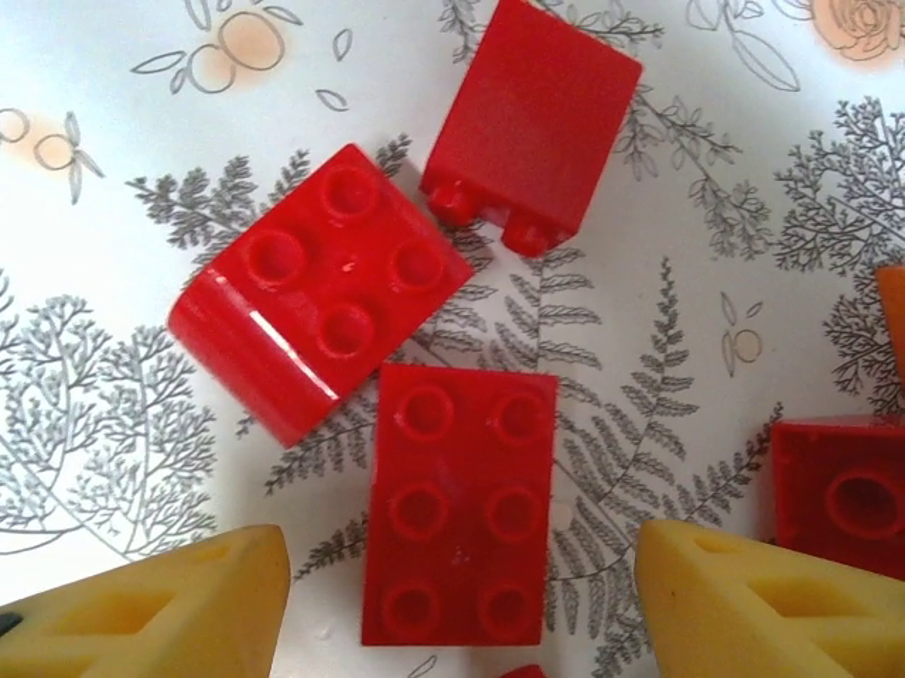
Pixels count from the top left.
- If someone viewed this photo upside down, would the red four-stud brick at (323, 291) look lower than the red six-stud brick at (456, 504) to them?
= yes
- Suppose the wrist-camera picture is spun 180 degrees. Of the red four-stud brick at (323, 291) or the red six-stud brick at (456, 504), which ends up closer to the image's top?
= the red six-stud brick
